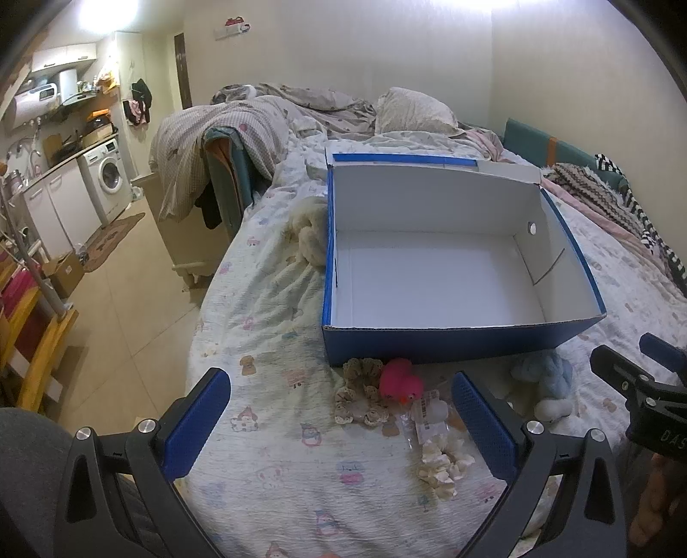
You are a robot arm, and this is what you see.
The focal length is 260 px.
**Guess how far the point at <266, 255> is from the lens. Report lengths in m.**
0.428 metres

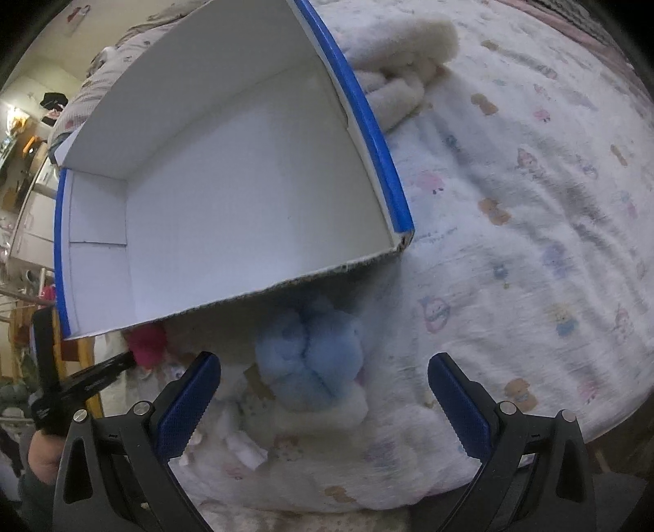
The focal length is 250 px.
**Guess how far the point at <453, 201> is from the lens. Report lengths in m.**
0.167 metres

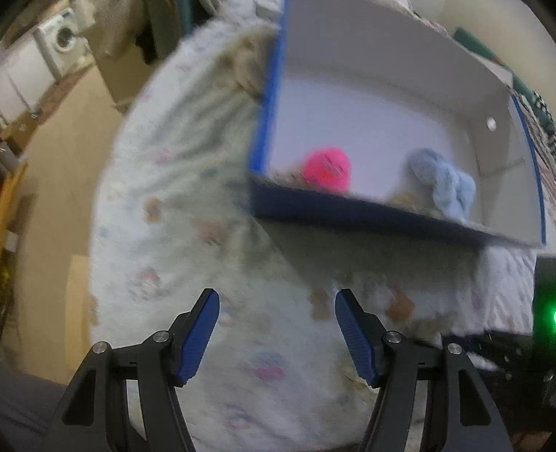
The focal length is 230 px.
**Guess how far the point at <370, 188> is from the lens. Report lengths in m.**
0.224 metres

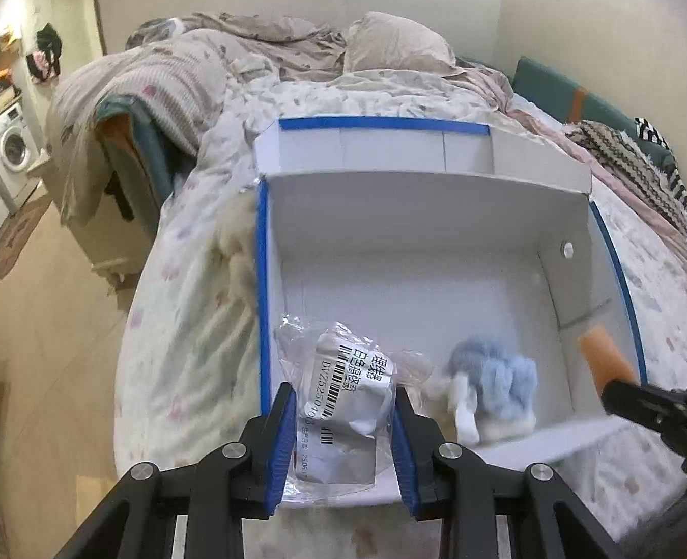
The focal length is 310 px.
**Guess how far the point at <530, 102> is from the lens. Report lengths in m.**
1.129 metres

